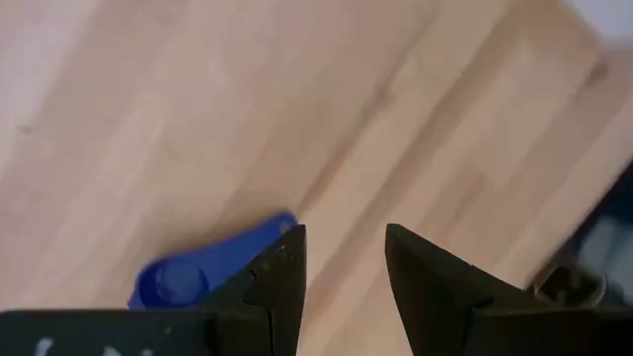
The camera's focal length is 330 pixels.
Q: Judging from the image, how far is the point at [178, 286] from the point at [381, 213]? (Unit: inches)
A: 6.7 in.
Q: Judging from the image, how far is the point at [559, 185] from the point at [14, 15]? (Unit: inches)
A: 17.5 in.
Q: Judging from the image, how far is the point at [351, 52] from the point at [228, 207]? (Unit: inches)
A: 6.0 in.
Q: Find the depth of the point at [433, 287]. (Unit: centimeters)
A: 7.0 cm.
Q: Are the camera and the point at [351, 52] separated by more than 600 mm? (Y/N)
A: N.
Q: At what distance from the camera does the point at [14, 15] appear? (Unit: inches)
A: 8.3 in.
